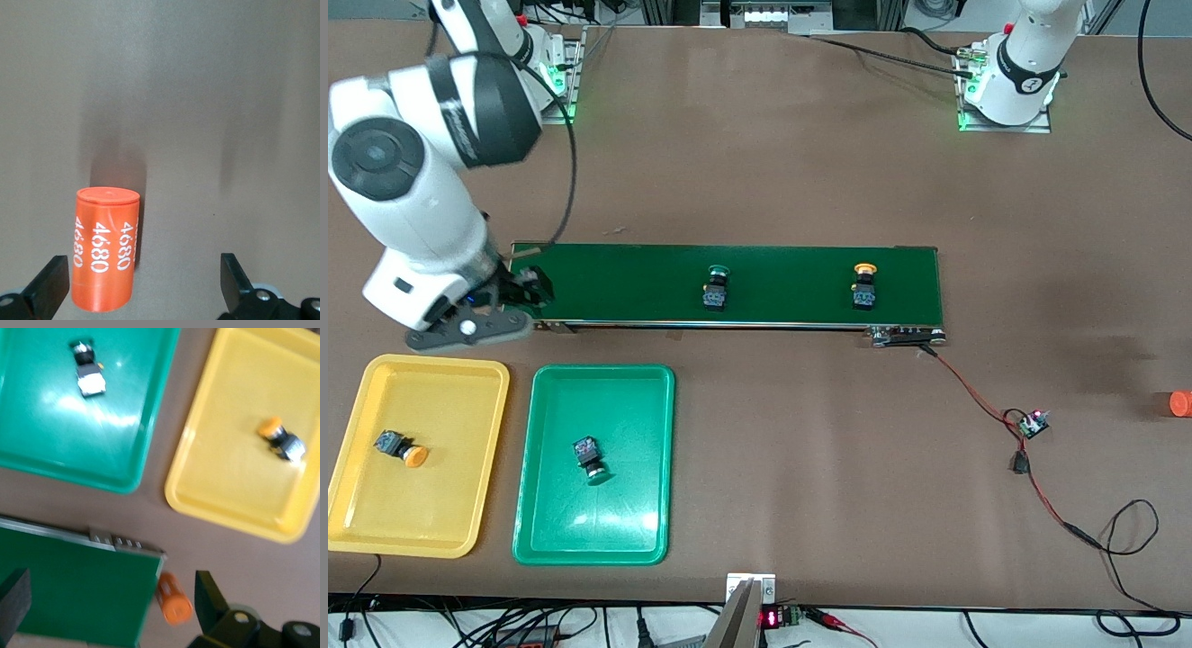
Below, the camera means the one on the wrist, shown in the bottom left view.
Prompt: Report the green tray near (45, 438)'s offset above or below the gripper's aim line in the gripper's frame. Measure in cm.
Response: 8.4 centimetres up

Prompt: Tell me how much farther the gripper must advance to line up with the green tray near (45, 438). Measure in cm.
Response: About 27.6 centimetres

Prompt: Estimate the straight-line distance from the gripper tips to the yellow tray near (242, 488). Measure in cm.
Response: About 38.0 centimetres

Prompt: Left or right of the gripper: the green tray near (45, 438)?
Response: Left

